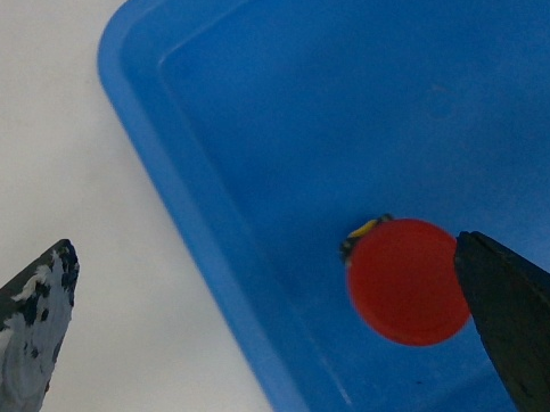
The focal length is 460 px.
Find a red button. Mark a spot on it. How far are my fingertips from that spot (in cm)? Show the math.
Where the fingertips would meet: at (269, 253), depth ~ 10.0 cm
Red button: at (404, 289), depth ~ 14.2 cm
Forward = object depth - fingertip depth = 14.2 - 10.0 = 4.2 cm
Right of the fingertips ~ 4.6 cm
Down from the fingertips ~ 2.1 cm
Straight-line distance = sqrt(forward**2 + right**2 + down**2) = sqrt(4.2**2 + 4.6**2 + 2.1**2) = 6.6 cm
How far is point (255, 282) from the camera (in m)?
0.21
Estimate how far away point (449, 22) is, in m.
0.23
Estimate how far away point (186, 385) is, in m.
0.23
